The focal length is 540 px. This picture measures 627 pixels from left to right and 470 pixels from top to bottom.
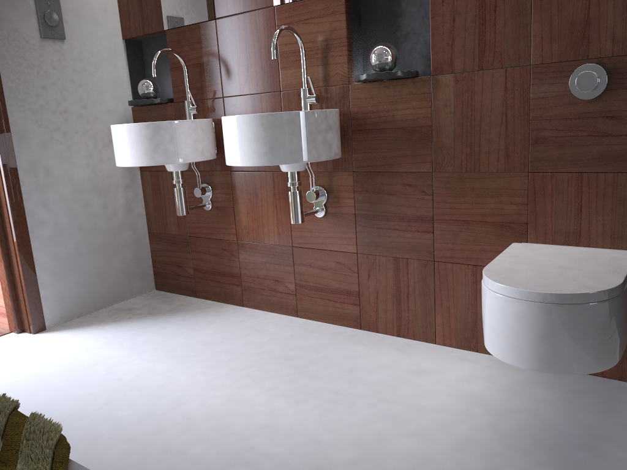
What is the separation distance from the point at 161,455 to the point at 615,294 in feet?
3.88

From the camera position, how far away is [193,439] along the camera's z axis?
4.91 feet

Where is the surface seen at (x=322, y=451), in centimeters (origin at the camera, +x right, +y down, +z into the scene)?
(2, 56, 140)

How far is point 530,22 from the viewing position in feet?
5.21

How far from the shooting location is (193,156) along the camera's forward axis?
216cm

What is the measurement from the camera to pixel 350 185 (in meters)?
2.06

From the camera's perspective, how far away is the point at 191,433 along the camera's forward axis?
153 centimetres

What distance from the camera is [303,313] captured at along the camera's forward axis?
7.65ft

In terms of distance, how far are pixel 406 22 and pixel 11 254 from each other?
1.86 metres

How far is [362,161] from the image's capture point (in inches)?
79.1

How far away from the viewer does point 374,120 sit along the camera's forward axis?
6.38ft

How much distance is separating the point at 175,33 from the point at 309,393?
1.68 metres

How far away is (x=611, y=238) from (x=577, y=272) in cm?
36

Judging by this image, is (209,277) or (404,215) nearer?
(404,215)

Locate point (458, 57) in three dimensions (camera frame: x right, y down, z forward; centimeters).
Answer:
(46, -57, 173)

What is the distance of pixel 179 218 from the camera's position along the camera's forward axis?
8.73ft

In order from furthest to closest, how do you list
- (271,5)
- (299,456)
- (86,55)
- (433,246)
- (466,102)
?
(86,55) → (271,5) → (433,246) → (466,102) → (299,456)

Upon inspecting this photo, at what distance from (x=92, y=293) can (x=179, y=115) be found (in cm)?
94

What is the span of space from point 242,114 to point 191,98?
24 centimetres

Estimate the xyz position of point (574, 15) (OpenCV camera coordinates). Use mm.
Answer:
(730, -614, 1518)

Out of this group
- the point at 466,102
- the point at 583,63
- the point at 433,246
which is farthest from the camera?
the point at 433,246

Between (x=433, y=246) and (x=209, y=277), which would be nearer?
(x=433, y=246)

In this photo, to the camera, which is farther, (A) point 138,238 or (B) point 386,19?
(A) point 138,238
